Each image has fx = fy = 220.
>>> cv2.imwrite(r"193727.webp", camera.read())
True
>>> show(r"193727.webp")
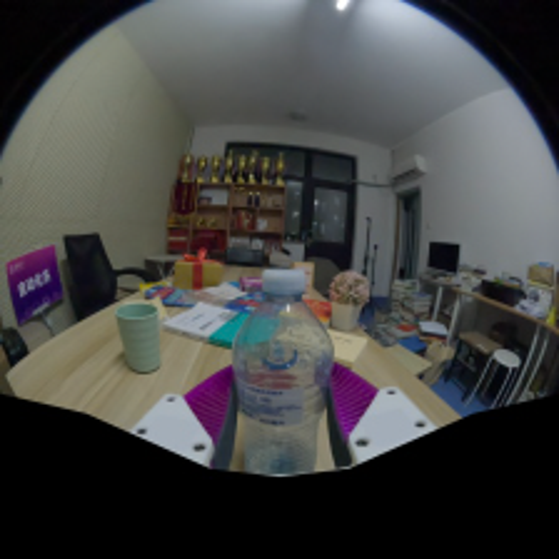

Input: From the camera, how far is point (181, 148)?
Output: 289 cm.
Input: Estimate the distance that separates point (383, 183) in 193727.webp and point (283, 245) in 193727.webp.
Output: 227 cm.
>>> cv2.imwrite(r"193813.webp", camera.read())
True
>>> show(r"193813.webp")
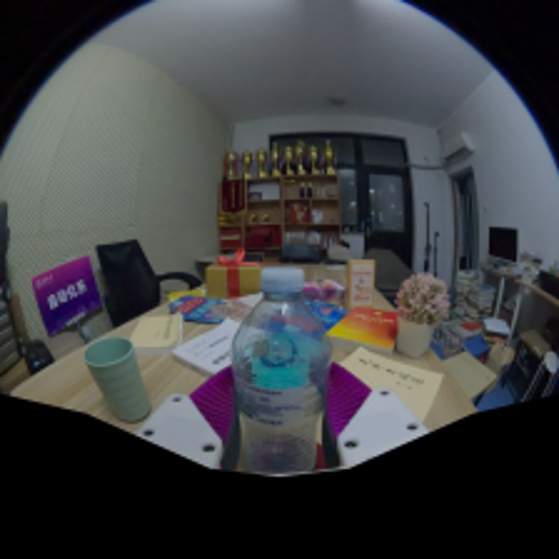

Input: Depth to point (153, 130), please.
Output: 157 cm.
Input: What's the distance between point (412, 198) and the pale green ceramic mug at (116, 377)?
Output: 391 cm.
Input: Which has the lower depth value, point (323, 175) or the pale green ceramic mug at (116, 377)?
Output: The pale green ceramic mug at (116, 377).
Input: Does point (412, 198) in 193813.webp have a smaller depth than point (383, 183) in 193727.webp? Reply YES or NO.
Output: YES.
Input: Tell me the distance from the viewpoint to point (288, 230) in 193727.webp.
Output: 363 cm.
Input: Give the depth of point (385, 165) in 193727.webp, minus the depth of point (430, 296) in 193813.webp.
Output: 316 cm.
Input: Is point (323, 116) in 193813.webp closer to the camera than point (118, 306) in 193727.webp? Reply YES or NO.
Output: NO.
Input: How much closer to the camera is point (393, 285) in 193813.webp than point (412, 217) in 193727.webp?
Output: 87 cm.
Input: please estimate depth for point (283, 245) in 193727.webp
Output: 357 cm.
